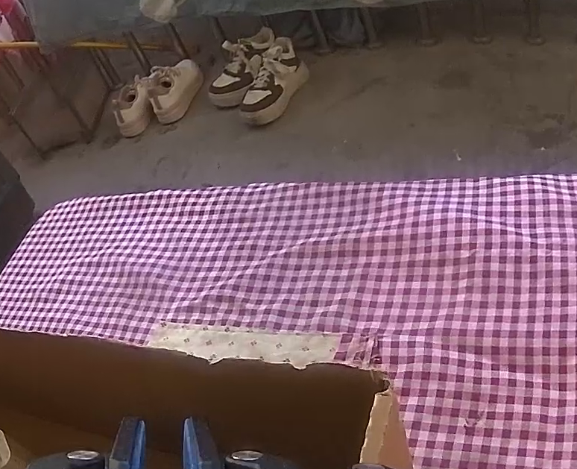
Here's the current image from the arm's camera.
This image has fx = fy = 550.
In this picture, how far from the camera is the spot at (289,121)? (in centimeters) ~129.0 centimeters
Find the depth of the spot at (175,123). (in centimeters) ~143.8 centimeters
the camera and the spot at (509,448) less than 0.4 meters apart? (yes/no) yes
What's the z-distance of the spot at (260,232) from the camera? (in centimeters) ~38.2 centimeters
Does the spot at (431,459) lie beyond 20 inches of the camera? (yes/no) no
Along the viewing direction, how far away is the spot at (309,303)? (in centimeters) ~32.5 centimeters
